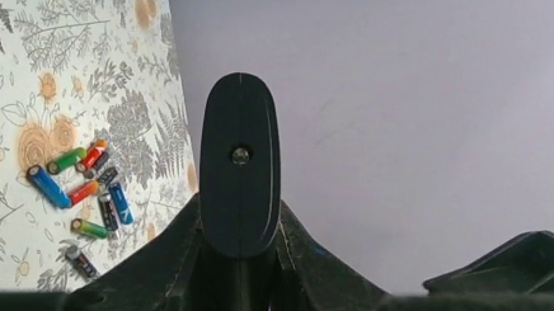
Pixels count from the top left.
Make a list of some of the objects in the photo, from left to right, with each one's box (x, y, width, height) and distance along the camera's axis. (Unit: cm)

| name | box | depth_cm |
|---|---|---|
| battery | [27, 165, 45, 43] | 33.5 |
| battery | [47, 147, 39, 28] | 37.2 |
| battery | [65, 245, 34, 34] | 37.1 |
| battery | [69, 180, 30, 26] | 37.8 |
| battery | [70, 218, 38, 21] | 38.0 |
| battery | [75, 145, 29, 29] | 41.1 |
| battery | [97, 165, 21, 22] | 43.9 |
| battery | [98, 193, 21, 39] | 43.2 |
| battery | [109, 183, 24, 42] | 45.0 |

